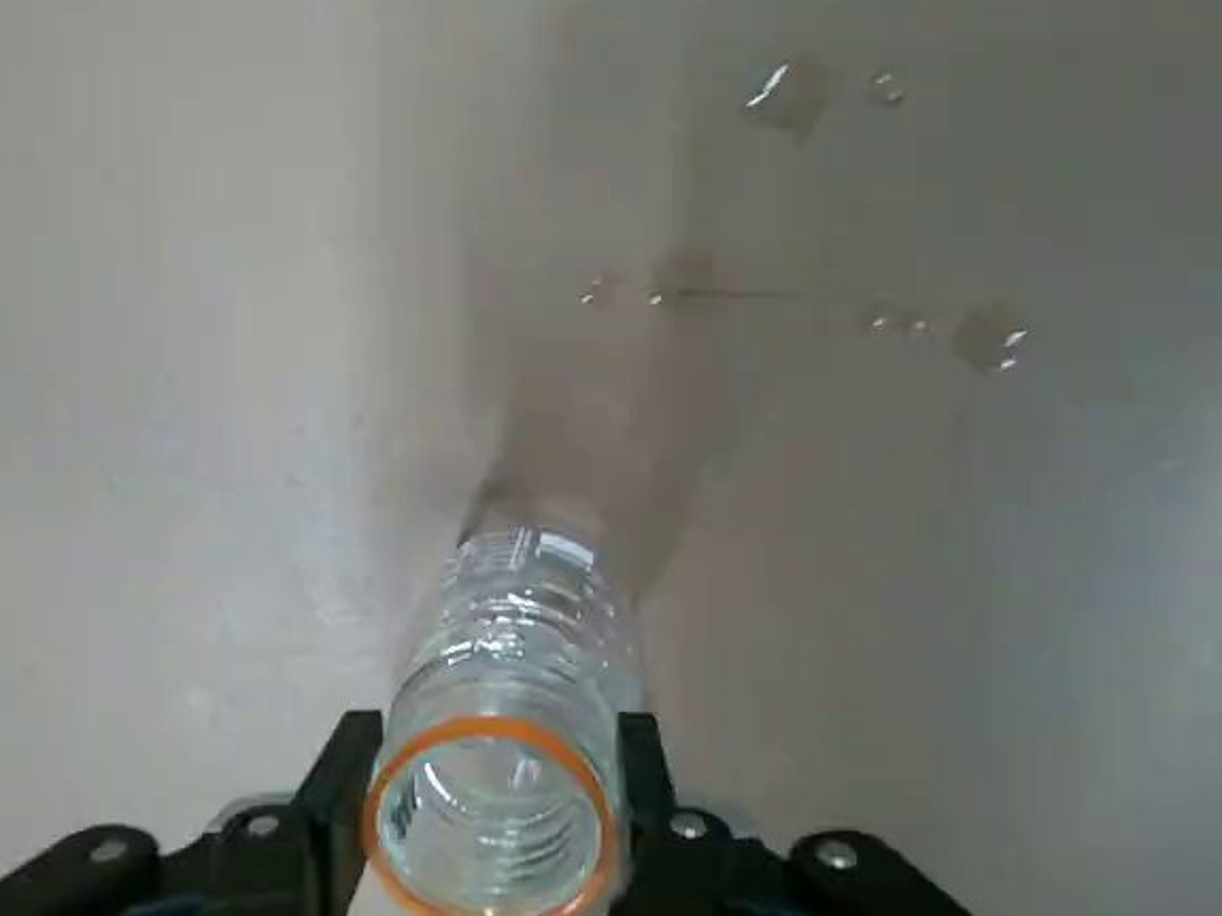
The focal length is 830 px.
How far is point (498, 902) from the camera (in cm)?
13.9
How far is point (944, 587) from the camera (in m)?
0.229
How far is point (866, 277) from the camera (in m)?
0.212
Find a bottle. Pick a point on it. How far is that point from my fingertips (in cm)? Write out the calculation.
Where the fingertips would meet: pixel (502, 753), depth ≈ 15.6 cm
Bottle: pixel (491, 815), depth ≈ 14.3 cm
Forward = object depth − fingertip depth = 14.3 − 15.6 = -1.3 cm
Right of the fingertips ≈ -0.1 cm
Down from the fingertips ≈ 0.7 cm
Straight-line distance = √(forward² + right² + down²) = √((-1.3)² + (-0.1)² + 0.7²) = 1.5 cm
